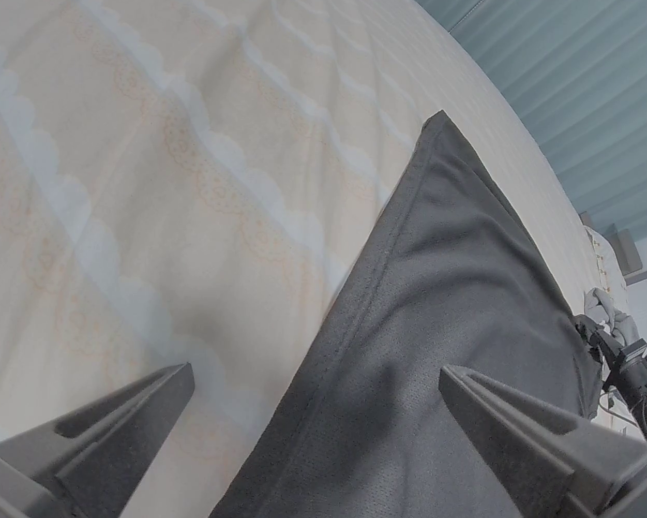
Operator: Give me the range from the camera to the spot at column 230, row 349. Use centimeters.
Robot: approximately 9.8 cm
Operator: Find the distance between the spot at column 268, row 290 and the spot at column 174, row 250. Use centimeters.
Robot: approximately 4.2 cm
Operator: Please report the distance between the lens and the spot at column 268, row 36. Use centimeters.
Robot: approximately 17.3 cm
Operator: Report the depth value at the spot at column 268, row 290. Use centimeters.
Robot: approximately 11.4 cm
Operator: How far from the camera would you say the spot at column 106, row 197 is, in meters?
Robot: approximately 0.086 m
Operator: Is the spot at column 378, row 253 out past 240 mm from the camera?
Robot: no
